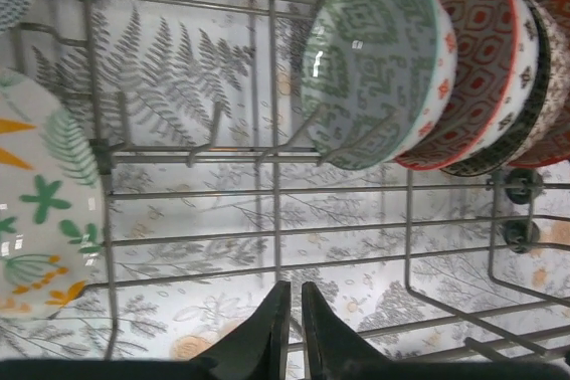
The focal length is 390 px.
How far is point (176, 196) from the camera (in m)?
0.278
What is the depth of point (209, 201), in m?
0.286
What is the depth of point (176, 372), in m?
0.034
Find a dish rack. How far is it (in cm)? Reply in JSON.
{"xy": [515, 231], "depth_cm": 38.7}
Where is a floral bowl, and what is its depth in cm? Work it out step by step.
Location: (41, 191)
Edge pixels: (41, 86), (41, 318)
Size in the image = 318 - 86 = 232 px
Actual size ≈ 10.0 cm
Depth = focal length * actual size / size in the image = 390 * 10.0 / 232 = 16.8 cm
